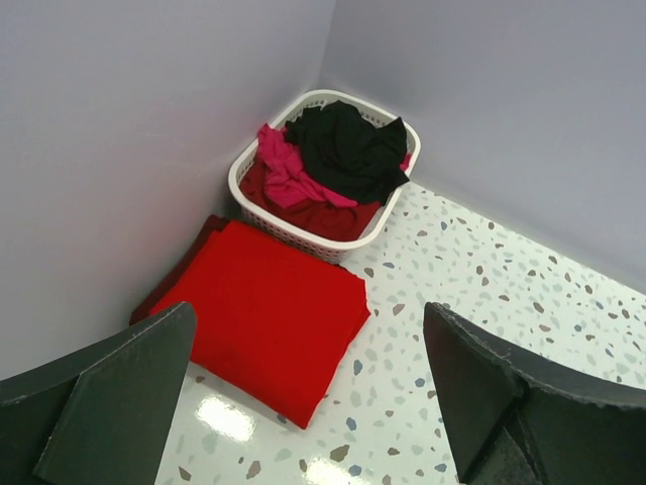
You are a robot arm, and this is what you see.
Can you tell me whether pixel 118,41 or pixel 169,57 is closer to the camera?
pixel 118,41
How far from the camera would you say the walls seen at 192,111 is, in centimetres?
~43.6 centimetres
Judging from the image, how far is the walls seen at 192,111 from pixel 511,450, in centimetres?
~44.7 centimetres
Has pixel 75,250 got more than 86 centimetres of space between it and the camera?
no
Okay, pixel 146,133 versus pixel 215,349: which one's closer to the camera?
pixel 146,133
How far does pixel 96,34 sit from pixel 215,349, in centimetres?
~33.2 centimetres
